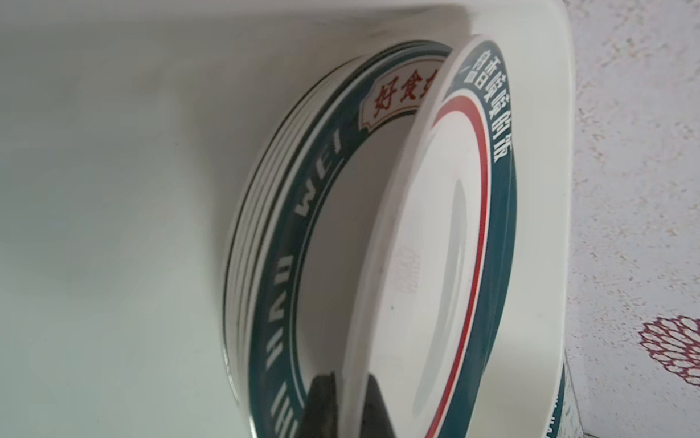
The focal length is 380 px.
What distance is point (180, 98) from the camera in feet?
0.388

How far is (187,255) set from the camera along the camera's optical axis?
0.437 feet

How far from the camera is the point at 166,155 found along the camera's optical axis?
12.1cm

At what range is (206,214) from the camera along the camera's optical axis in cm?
13.5

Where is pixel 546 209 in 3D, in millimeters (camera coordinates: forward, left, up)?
(225, -114, 6)

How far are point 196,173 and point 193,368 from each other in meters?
0.067

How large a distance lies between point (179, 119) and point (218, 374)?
3.62 inches

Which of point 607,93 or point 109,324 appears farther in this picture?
point 607,93

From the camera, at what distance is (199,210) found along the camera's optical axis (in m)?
0.133

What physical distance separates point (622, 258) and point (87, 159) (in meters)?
0.513

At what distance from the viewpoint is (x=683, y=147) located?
311 mm

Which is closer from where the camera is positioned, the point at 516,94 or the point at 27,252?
the point at 27,252

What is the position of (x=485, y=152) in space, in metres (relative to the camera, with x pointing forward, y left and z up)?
(0.174, -0.061, 0.029)

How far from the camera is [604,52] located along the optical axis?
0.939 ft

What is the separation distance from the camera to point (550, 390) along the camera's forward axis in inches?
10.03

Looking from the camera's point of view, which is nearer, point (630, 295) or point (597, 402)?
point (630, 295)

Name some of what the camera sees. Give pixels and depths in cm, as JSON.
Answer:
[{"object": "teal-rimmed plate", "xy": [450, 253], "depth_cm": 17.6}]

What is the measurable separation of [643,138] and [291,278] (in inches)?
13.75
